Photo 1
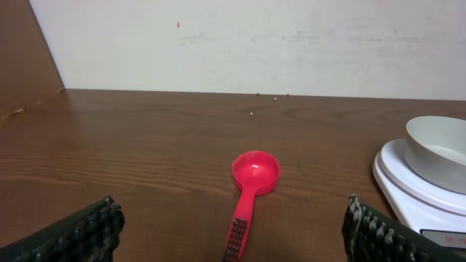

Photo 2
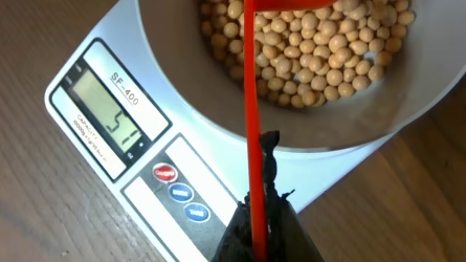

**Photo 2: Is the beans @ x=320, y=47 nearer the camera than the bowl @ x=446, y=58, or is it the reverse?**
The bowl.

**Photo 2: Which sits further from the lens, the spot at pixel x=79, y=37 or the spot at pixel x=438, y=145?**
The spot at pixel x=79, y=37.

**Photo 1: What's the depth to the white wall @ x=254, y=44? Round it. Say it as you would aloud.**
Fifty-six centimetres.

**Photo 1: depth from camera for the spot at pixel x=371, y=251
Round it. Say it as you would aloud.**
Eight centimetres.

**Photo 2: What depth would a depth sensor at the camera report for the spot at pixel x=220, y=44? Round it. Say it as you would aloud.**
Fifteen centimetres.

